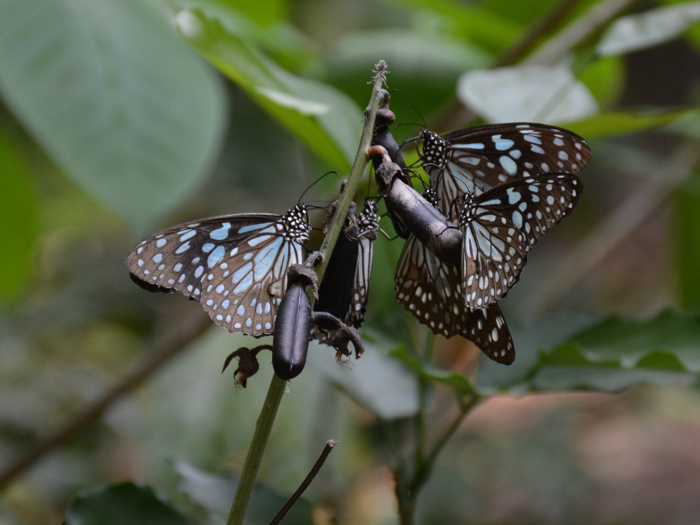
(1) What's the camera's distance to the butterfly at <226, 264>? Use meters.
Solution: 0.249 m.
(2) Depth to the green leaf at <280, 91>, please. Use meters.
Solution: 0.342 m.
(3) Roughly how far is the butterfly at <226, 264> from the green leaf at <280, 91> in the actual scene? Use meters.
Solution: 0.108 m.
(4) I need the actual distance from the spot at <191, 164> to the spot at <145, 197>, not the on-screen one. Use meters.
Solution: 0.025 m.
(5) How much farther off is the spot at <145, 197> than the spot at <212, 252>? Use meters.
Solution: 0.084 m.
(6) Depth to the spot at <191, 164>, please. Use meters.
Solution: 0.353 m.
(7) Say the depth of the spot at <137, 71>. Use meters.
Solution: 0.370 m.
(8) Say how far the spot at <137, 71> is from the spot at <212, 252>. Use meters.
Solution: 0.142 m.
